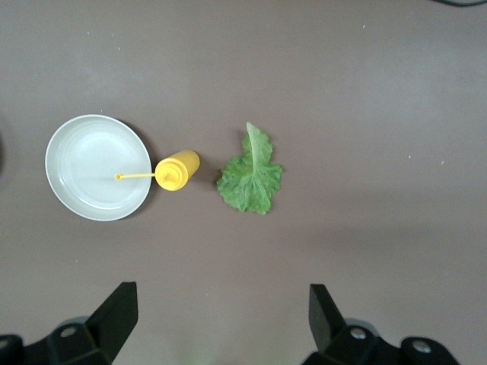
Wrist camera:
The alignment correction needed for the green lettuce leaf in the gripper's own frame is 22 millimeters to the right and 18 millimeters up.
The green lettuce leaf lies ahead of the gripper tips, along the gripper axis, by 389 millimeters.
